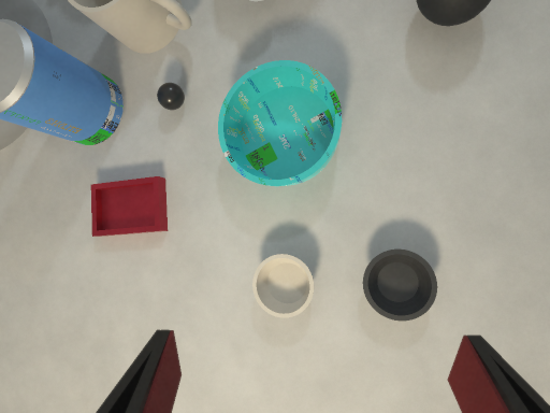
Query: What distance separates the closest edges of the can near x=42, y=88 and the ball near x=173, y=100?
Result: 4.5cm.
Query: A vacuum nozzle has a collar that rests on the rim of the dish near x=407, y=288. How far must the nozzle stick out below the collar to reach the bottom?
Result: 1.5cm.
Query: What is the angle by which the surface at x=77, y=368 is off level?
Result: 0 deg.
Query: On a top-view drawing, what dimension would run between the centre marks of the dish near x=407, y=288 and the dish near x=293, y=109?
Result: 15.6cm.
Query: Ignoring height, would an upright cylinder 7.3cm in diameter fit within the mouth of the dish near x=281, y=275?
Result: No.
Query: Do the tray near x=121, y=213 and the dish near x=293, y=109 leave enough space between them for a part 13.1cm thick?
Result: No.
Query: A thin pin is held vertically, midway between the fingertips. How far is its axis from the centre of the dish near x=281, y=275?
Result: 5.6cm.
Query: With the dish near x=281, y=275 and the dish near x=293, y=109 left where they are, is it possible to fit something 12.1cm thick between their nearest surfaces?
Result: No.
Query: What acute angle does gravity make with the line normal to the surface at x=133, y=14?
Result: 89 deg.
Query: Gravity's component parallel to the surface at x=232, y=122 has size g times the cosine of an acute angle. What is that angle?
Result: 8 deg.
